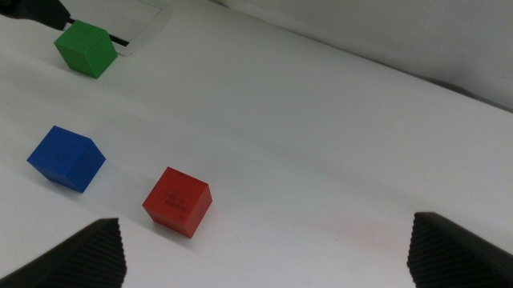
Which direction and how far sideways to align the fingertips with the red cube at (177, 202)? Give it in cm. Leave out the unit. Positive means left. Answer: +9
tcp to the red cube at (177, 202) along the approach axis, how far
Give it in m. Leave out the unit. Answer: 0.23
